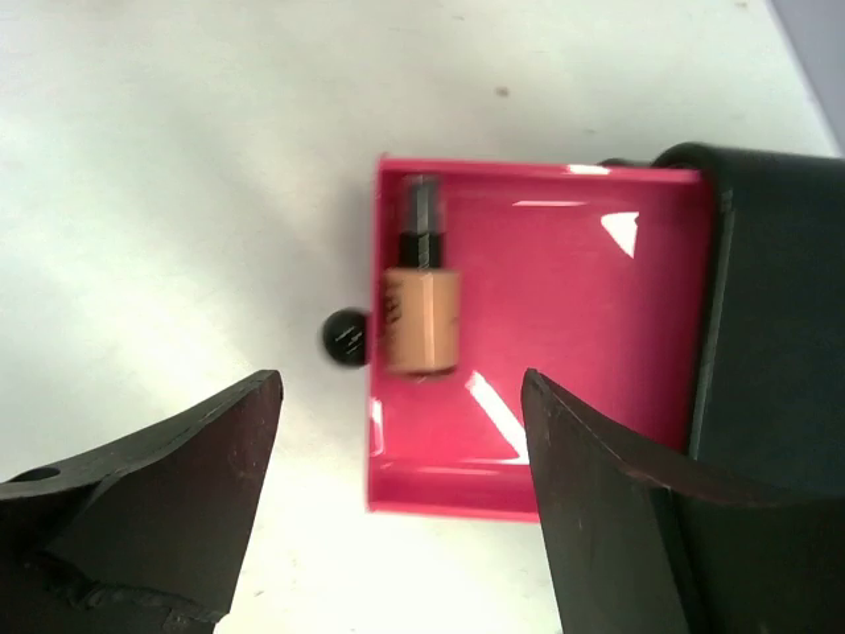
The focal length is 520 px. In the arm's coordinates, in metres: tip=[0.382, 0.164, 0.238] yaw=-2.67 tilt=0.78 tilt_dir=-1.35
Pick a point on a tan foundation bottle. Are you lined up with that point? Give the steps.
Tan foundation bottle: pixel (420, 289)
Going straight down, the gripper lands at: (359, 330)
Error right in the image ~ 0.027 m
Error up in the image ~ 0.020 m
Image right, in the arm's axes = (cos(yaw), sin(yaw)) = (cos(-2.67), sin(-2.67)) = (-0.891, -0.454)
Image up, in the arm's axes = (-sin(yaw), cos(yaw)) = (0.454, -0.891)
Move = error right * image right + error up * image up = 0.027 * (-0.891, -0.454) + 0.020 * (0.454, -0.891) = (-0.015, -0.030) m
Goal = tip + move = (0.382, 0.164) + (-0.015, -0.030) = (0.367, 0.134) m
Distance to move = sqrt((-0.015)**2 + (-0.030)**2) = 0.034 m
Lined up (within 0.02 m)? 0.034 >= 0.02, so no
